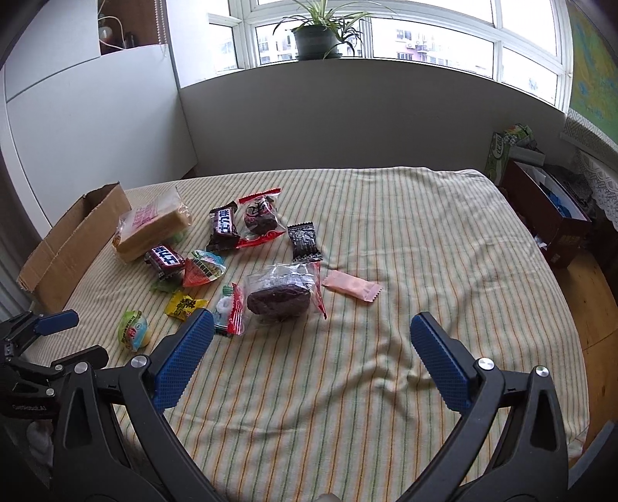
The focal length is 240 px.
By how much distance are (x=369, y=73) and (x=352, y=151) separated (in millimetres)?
270

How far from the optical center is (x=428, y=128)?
0.625m

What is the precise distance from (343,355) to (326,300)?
0.050m

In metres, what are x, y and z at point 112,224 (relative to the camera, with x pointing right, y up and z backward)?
(-0.334, 0.033, -0.300)

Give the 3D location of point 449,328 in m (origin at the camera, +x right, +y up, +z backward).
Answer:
(0.107, -0.065, -0.152)

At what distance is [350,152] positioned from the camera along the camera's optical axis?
73.2 cm

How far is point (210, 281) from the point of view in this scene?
206 mm

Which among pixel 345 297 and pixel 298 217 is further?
pixel 298 217

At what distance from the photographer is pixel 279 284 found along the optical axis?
0.164m

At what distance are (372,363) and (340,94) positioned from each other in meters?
0.704

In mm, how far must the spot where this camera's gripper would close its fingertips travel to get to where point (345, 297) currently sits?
68

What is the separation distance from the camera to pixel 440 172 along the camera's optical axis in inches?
12.71

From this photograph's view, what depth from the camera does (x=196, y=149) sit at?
2.595 ft

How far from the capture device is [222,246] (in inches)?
9.45

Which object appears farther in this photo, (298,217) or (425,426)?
(298,217)

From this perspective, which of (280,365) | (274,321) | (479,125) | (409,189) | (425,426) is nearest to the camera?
(425,426)

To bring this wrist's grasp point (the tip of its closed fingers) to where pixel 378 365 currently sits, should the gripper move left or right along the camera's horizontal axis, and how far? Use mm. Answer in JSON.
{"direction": "right", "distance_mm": 45}

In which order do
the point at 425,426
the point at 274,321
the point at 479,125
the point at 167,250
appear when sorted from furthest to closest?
the point at 479,125 > the point at 167,250 > the point at 274,321 > the point at 425,426

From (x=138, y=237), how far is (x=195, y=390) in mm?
198

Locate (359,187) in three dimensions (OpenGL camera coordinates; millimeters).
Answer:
(68, 77, -314)

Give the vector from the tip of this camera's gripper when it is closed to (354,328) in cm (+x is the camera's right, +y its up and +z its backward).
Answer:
(3.2, -2.6, -3.9)

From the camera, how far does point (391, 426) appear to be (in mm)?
111

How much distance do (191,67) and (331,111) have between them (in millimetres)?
588

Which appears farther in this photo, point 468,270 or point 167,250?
point 167,250

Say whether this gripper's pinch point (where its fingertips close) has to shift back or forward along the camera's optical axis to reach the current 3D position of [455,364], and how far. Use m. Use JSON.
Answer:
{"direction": "back", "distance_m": 0.067}

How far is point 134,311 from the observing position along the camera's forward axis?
17.3cm

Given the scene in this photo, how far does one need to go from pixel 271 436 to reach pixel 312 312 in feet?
0.331
